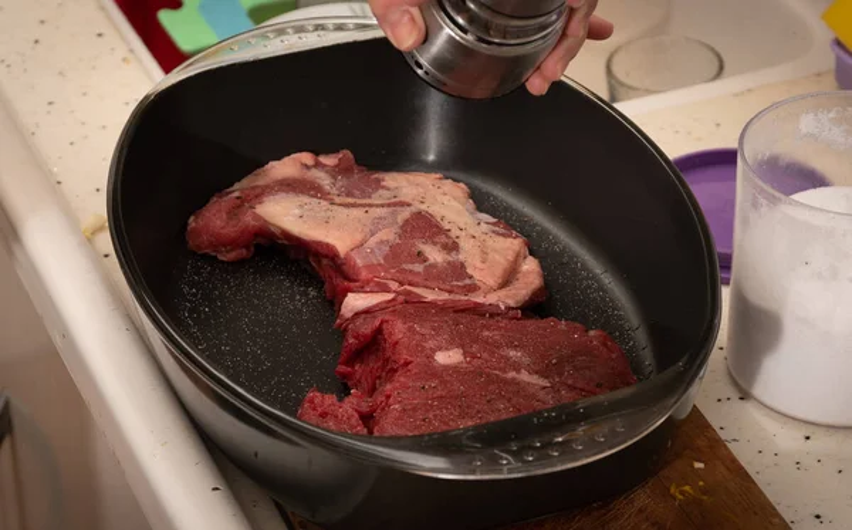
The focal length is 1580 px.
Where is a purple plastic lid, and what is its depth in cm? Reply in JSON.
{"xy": [723, 189], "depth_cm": 92.9}
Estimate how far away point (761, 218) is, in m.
0.76
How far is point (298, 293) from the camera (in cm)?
87.2
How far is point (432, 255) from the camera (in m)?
0.86
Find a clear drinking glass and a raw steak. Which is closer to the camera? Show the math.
Clear drinking glass: pixel (661, 66), depth ≈ 117.7 cm
Raw steak: pixel (371, 233), depth ≈ 87.4 cm
Comparison: 87.4 < 117.7
Closer to the camera: raw steak
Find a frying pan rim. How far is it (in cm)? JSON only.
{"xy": [371, 442], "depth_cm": 67.5}
